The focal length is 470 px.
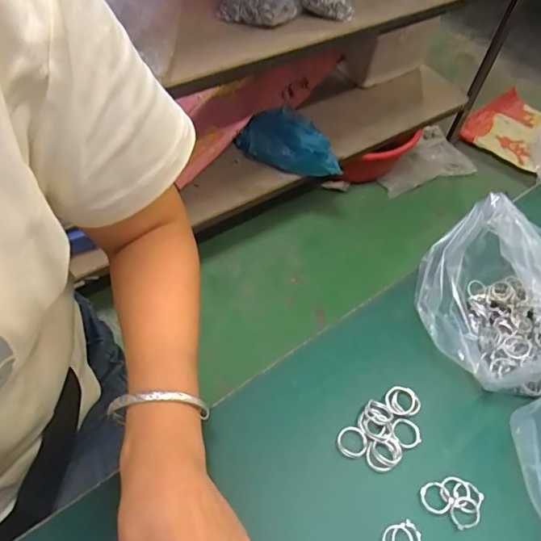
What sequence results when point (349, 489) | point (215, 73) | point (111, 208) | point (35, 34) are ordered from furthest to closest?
point (215, 73)
point (349, 489)
point (111, 208)
point (35, 34)

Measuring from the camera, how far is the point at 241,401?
0.368 m

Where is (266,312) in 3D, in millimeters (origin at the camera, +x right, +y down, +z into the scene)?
(-10, 111, 1226)

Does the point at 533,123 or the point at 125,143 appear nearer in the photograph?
the point at 125,143

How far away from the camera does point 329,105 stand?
137.2 centimetres

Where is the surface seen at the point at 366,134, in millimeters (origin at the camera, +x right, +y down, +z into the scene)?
(264, -373, 1284)

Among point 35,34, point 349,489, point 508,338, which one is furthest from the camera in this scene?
point 508,338

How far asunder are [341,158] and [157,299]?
1070 mm

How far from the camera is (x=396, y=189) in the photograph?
1516 mm

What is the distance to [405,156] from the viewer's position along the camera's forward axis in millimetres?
1556

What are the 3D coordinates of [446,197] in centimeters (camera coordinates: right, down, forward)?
(56.3, -23.3, 149.6)

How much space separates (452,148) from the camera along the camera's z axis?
1.581 meters

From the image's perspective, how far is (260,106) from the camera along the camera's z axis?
49.38 inches

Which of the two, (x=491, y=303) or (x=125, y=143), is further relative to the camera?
(x=491, y=303)

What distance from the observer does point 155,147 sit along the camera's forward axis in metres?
0.292

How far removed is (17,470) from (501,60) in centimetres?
212.3

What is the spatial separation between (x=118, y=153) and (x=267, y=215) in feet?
3.579

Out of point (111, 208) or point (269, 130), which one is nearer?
point (111, 208)

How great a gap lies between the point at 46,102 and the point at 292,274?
1094 mm

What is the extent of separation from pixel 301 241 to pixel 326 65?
0.509 meters

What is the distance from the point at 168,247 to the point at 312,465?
19.5 cm

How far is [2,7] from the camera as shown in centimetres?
18.9

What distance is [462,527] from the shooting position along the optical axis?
1.096ft
